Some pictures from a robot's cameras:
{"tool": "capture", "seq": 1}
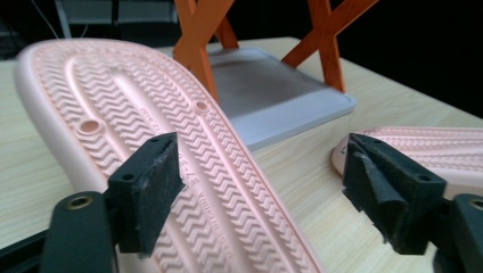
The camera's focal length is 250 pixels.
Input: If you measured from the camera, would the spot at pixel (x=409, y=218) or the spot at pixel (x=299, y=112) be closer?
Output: The spot at pixel (x=409, y=218).
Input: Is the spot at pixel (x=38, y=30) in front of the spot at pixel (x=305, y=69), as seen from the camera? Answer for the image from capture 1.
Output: No.
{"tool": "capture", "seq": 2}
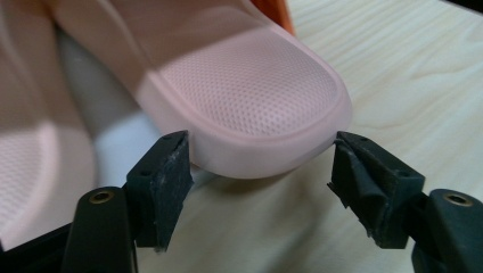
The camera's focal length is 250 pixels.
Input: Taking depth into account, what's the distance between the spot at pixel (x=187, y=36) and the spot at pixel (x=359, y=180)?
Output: 117 millimetres.
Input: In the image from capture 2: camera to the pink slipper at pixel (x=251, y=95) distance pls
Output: 98 millimetres.
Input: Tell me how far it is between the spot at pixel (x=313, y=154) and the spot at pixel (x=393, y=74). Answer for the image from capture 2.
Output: 134 millimetres.
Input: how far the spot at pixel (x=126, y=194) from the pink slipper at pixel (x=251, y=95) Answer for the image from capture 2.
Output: 57 millimetres.
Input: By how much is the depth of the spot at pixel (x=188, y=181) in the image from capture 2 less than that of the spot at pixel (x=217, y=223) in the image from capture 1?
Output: 36 millimetres.
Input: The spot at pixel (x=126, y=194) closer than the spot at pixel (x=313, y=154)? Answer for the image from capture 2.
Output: Yes.
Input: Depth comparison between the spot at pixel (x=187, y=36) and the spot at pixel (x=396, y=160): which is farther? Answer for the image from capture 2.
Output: The spot at pixel (x=187, y=36).
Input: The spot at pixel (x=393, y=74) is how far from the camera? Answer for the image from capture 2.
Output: 184 millimetres.
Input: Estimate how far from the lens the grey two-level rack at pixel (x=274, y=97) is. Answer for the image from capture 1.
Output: 359 millimetres.
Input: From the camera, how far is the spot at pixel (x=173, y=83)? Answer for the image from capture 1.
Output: 176 millimetres.
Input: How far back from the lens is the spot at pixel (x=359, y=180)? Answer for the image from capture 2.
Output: 79 millimetres.
